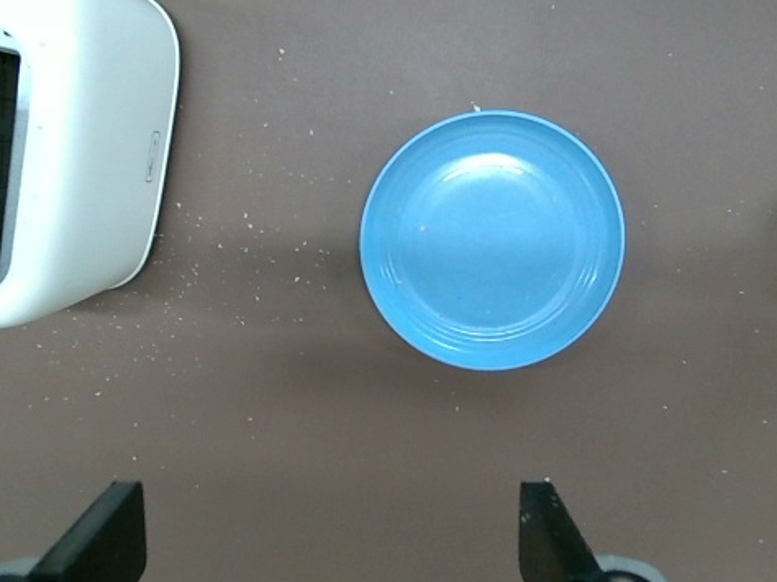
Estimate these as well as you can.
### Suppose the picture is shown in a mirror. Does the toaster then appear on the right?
yes

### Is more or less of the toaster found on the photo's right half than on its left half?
less

